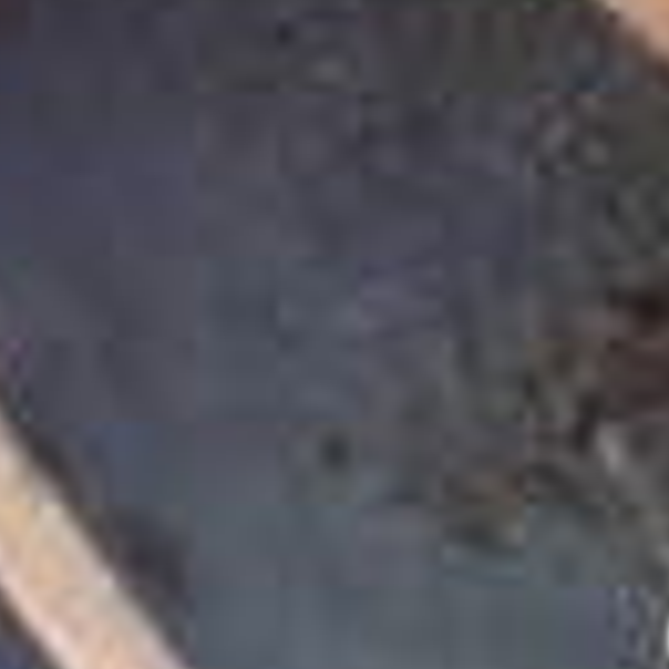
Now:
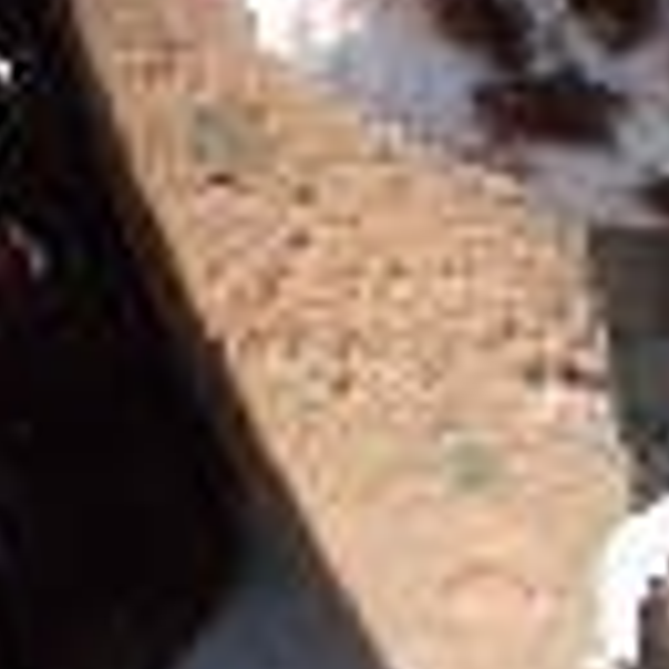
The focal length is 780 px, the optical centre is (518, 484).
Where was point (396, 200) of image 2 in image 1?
out of view
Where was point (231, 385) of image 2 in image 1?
out of view
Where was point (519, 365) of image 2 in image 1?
out of view
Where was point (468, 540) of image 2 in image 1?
out of view
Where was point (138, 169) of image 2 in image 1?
out of view
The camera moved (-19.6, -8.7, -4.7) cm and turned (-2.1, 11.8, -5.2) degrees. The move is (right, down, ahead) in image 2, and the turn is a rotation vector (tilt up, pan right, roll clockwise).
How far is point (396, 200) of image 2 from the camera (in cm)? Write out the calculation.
In image 1: out of view, so can't triangulate
Depth by eye ≈ 14.5 cm
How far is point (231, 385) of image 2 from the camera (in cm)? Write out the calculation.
In image 1: out of view, so can't triangulate
Depth by eye ≈ 17.9 cm
